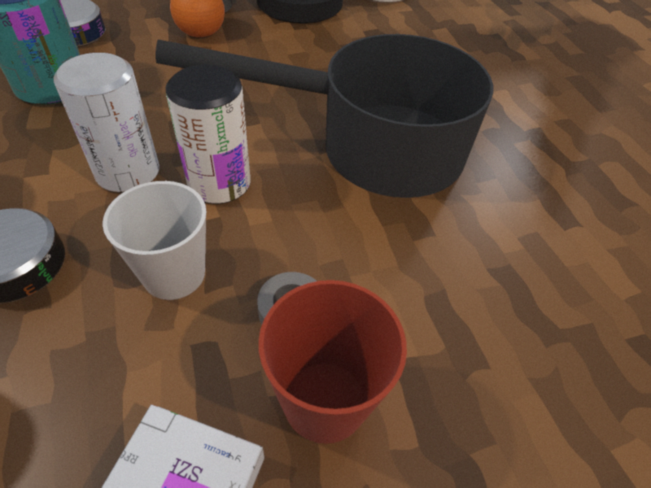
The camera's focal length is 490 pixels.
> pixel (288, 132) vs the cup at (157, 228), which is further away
Farther: pixel (288, 132)
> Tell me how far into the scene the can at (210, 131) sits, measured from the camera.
42.8 cm or so.
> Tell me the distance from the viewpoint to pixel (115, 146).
Estimated at 45.7 cm.
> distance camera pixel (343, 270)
Somewhere near 45.6 cm.
